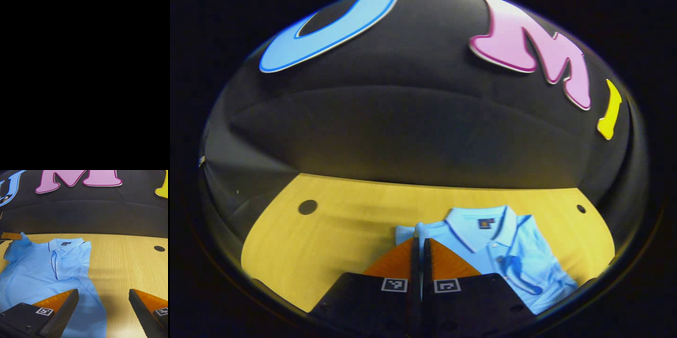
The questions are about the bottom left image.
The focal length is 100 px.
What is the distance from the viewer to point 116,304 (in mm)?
203

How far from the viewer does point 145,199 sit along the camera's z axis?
293 millimetres

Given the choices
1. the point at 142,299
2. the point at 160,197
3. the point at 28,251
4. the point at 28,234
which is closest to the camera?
the point at 142,299

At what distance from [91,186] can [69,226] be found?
0.296 meters

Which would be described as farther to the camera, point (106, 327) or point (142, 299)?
point (106, 327)

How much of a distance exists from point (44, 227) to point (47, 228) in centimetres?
2.7

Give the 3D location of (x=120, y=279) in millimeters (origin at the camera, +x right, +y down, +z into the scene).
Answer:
(108, 89, 268)

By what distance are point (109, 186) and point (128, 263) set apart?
366mm

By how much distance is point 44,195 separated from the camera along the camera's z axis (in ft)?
1.211

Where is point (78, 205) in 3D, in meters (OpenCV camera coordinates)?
(-0.038, -0.263, 0.406)

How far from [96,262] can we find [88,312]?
202mm

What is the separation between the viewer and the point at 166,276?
23.1cm

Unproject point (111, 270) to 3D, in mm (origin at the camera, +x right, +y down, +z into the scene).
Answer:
(89, 60, 306)

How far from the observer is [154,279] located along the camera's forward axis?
0.238m

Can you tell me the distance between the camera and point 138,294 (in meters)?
0.109

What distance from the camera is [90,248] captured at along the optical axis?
1.350ft

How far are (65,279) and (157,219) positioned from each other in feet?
1.708

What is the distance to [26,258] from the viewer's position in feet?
1.376

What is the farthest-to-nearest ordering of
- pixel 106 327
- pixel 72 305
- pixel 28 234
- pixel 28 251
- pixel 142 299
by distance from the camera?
1. pixel 28 234
2. pixel 28 251
3. pixel 106 327
4. pixel 72 305
5. pixel 142 299

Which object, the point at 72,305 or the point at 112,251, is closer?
the point at 72,305

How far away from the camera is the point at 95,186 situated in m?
0.305

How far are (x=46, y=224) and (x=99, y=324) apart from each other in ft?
2.007

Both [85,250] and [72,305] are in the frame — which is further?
[85,250]
